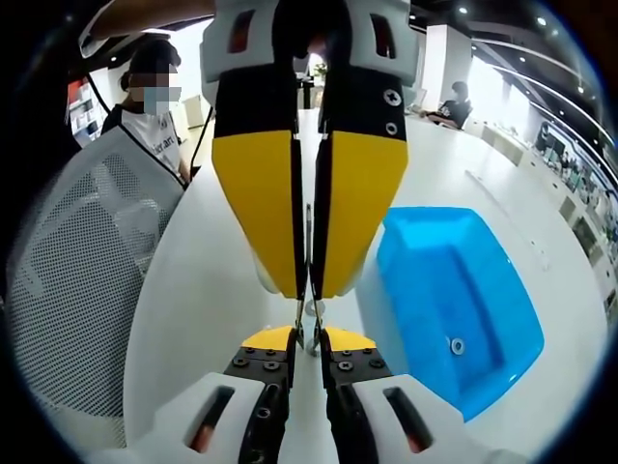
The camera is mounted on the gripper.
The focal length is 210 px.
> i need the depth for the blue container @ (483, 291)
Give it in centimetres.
Depth: 14.7 cm.
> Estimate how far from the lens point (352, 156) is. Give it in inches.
I'd say 1.8 in.
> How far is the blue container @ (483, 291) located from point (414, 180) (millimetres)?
Just about 216 mm.
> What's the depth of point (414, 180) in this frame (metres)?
About 0.302 m.
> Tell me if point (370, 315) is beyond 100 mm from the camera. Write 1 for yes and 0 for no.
1
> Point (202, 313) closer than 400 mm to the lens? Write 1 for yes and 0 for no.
1
